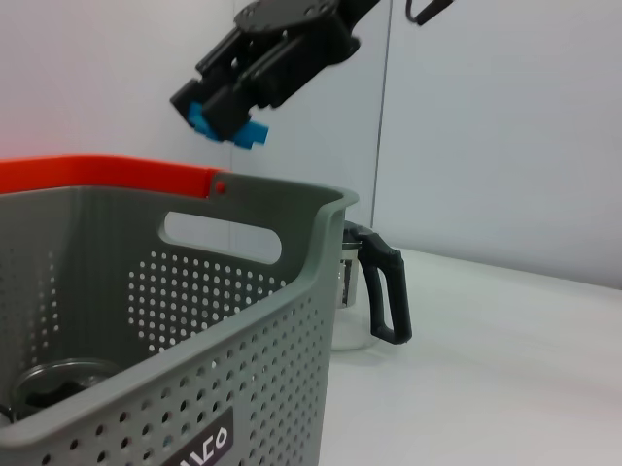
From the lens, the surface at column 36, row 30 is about 44 centimeters away.
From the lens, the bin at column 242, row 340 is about 27 centimeters away.
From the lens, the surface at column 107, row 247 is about 48 centimeters away.
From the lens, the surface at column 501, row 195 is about 90 centimeters away.
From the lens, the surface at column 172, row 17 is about 55 centimeters away.
